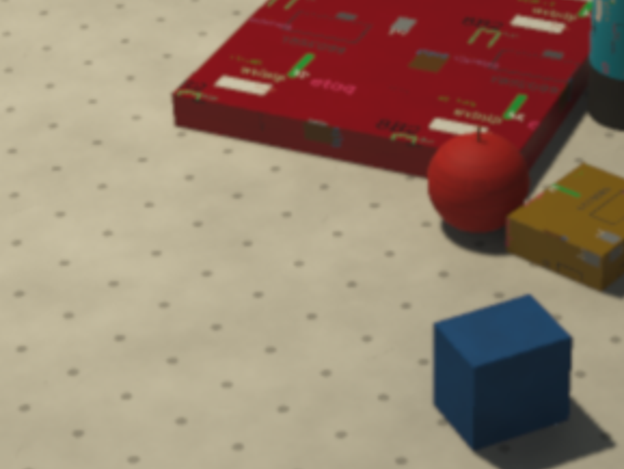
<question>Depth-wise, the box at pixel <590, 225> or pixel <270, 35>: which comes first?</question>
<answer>the box at pixel <590, 225></answer>
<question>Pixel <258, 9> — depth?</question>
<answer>1.50 m</answer>
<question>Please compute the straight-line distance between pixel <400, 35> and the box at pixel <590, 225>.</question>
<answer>0.28 m</answer>
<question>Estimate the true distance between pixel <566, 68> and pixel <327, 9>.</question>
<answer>0.19 m</answer>
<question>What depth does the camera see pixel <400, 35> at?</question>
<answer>1.46 m</answer>
